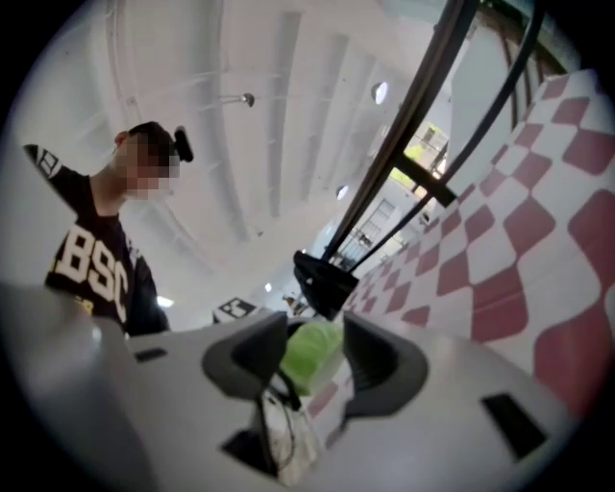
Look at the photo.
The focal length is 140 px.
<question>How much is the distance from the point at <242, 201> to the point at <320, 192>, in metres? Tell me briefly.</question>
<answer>Measured in 3D, the distance from the point at <242, 201> to the point at <320, 192> is 3.886 metres.</answer>
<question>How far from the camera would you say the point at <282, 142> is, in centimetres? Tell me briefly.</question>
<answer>Measured from the camera, the point at <282, 142> is 308.9 centimetres away.</answer>
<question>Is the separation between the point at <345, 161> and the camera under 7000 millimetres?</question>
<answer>yes</answer>
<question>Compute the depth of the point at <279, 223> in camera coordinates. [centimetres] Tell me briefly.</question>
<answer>From the viewpoint of this photo, the point at <279, 223> is 525.7 centimetres away.</answer>
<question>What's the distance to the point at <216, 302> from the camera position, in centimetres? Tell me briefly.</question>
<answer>The depth of the point at <216, 302> is 379.6 centimetres.</answer>
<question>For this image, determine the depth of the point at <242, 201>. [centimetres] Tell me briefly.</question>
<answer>In camera coordinates, the point at <242, 201> has a depth of 332.7 centimetres.</answer>
